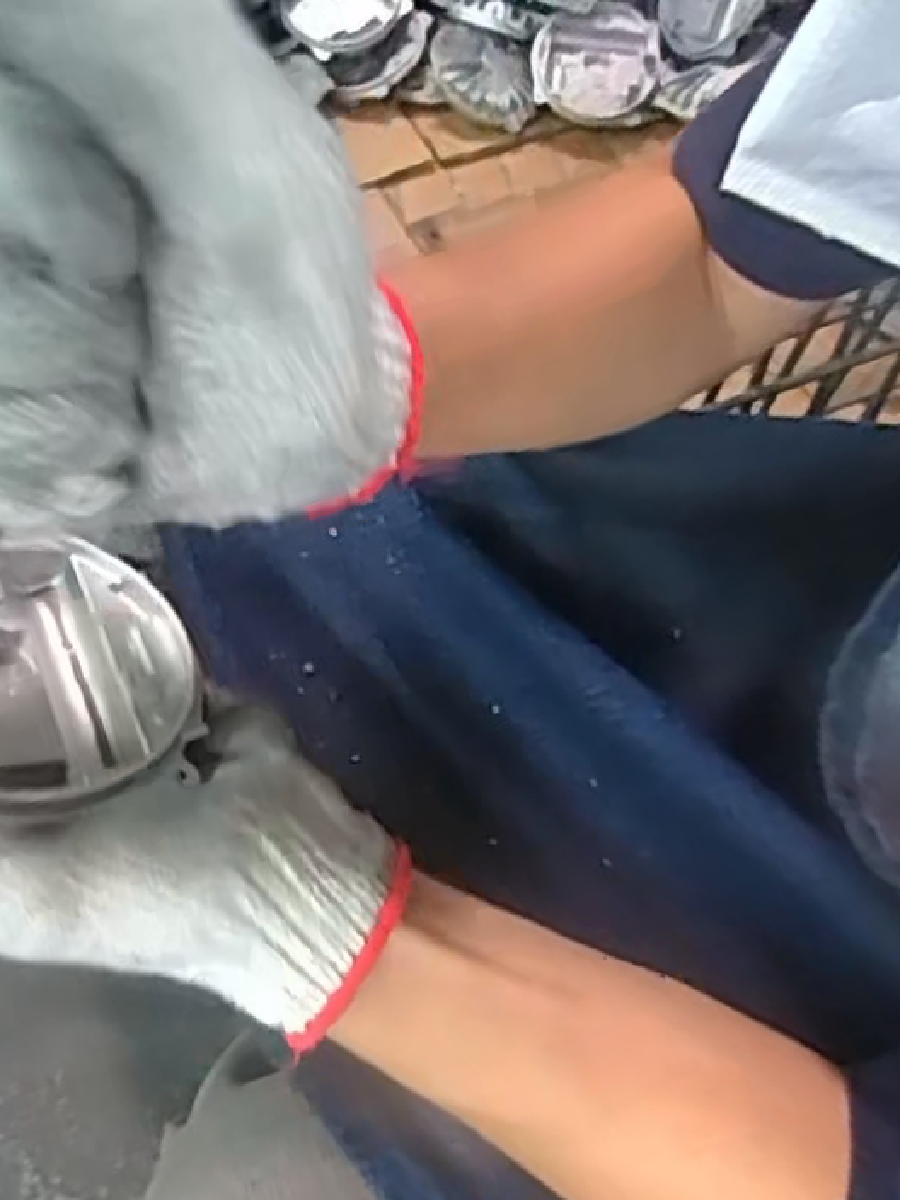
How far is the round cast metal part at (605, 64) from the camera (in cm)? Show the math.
Edge pixels: (529, 64), (664, 65)
Physical span ~ 11.8 cm
Span in the image = sqrt((664 - 529)**2 + (65 - 64)**2) = 135 px
Focal length ~ 1150 px
Depth = focal length * physical span / span in the image = 1150 * 11.8 / 135 = 100.5 cm
